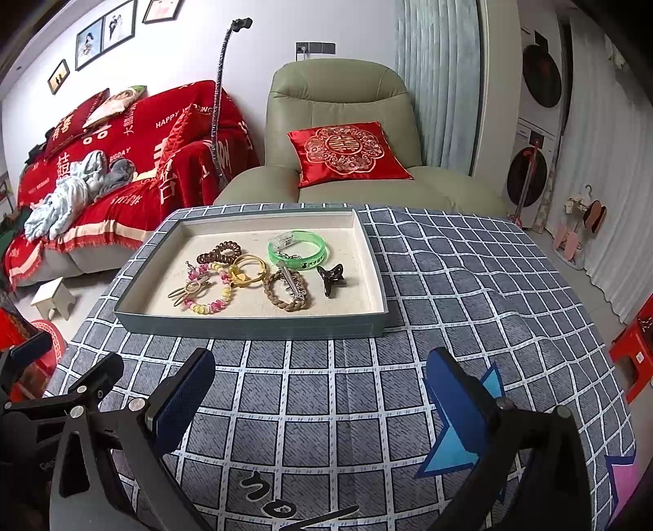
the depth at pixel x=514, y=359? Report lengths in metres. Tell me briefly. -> The camera is 0.196 meters from pixel x=514, y=359.
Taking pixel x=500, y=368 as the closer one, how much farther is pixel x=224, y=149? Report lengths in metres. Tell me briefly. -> By about 0.809 meters.
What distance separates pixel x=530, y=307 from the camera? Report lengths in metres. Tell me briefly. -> Depth: 0.248 meters.
